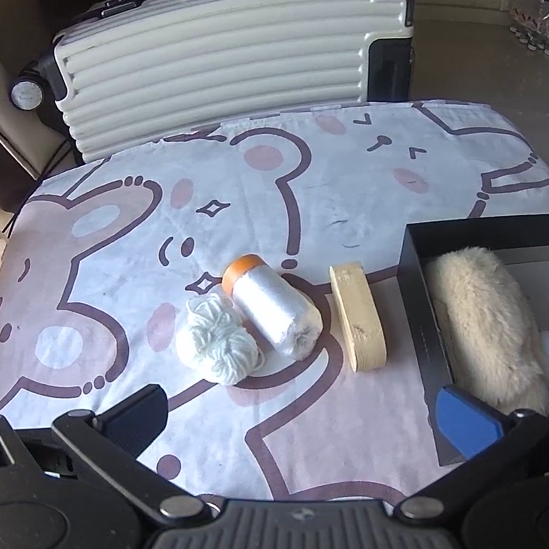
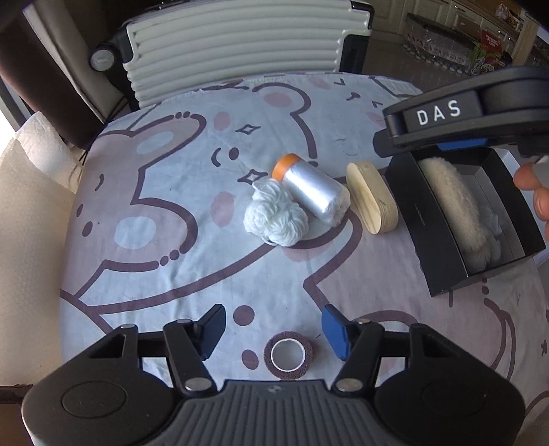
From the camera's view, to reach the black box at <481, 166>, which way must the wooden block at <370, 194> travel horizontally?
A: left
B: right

B

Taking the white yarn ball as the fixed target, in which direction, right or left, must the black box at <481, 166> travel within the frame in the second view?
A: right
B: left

B

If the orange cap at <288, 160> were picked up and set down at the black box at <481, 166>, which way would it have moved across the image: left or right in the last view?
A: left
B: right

B

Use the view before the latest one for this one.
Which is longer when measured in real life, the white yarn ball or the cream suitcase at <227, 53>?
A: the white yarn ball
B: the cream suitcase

B

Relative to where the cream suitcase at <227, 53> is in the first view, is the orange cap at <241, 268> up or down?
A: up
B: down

B

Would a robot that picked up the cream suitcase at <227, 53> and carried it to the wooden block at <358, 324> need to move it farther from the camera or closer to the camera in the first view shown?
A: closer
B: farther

A

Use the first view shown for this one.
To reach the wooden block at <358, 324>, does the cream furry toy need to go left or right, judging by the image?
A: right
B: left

B

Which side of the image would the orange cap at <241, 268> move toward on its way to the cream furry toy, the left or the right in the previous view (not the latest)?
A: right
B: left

A

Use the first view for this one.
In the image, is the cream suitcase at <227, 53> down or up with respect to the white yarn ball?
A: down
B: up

B

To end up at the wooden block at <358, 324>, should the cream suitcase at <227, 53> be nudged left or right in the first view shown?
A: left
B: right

B

